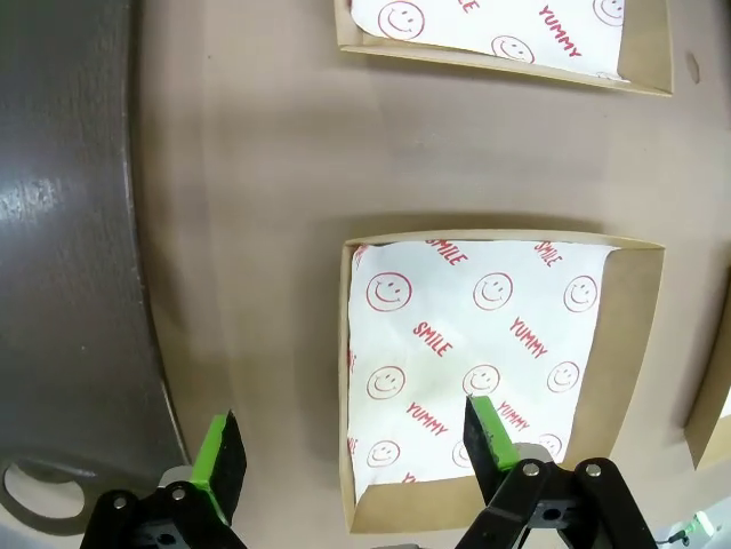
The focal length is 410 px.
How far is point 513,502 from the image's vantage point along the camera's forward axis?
0.278 feet

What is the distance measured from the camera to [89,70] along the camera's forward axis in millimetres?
132

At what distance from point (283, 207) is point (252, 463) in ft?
0.436

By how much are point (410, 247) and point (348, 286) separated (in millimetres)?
29

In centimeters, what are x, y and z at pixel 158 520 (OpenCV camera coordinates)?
(-4.8, 5.7, 7.9)

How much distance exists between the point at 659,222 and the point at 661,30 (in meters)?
0.096

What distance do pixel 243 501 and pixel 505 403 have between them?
0.154 m

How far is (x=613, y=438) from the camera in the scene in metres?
0.174

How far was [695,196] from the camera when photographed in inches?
6.53

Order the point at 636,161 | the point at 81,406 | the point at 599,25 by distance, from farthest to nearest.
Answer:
the point at 81,406 > the point at 636,161 > the point at 599,25

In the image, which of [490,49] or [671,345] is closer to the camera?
[490,49]

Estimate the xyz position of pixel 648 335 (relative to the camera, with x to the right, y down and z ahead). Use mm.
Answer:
(132, 24, 155)

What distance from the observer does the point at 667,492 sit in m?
0.237

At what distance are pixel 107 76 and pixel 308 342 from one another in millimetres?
145

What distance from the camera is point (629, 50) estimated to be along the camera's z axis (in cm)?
13.2

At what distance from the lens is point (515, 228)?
16.8cm

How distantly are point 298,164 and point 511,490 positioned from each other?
5.25 inches

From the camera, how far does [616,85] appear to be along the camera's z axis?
129mm

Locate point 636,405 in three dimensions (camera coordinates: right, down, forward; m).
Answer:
(0.168, 0.074, 0.203)

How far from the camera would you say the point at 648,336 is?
0.155 m

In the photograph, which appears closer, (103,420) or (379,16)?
(379,16)

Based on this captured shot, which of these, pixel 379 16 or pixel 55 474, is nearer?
pixel 379 16

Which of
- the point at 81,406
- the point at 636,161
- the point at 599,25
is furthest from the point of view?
the point at 81,406
